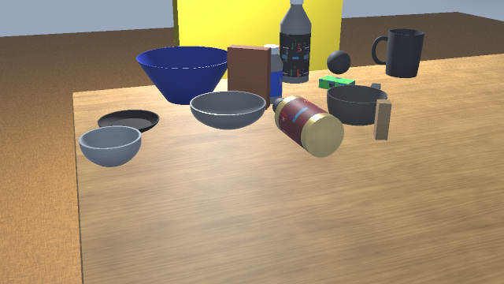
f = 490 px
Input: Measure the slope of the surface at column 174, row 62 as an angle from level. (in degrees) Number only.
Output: 59
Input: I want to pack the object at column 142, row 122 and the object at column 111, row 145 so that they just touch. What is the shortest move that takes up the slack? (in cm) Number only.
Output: 3.7
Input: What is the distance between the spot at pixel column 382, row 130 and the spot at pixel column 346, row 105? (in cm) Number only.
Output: 8.2
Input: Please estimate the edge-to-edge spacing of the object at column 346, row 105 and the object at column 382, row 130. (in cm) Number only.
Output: 3.4
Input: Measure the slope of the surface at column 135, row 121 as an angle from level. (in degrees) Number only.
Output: 1
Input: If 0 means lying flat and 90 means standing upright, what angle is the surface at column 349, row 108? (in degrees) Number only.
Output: 85
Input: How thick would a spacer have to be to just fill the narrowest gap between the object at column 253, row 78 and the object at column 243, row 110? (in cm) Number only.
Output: 2.9
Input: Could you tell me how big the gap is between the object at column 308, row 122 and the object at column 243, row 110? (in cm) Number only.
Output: 1.2
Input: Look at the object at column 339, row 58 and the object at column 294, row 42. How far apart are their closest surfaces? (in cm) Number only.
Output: 5.8
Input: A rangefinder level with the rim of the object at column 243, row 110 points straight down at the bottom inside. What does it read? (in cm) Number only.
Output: 3.8
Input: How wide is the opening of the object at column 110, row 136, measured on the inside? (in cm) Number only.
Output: 8.2
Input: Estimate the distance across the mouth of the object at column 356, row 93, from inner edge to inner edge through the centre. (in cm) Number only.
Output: 10.5
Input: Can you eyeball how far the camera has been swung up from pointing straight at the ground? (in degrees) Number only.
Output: 67
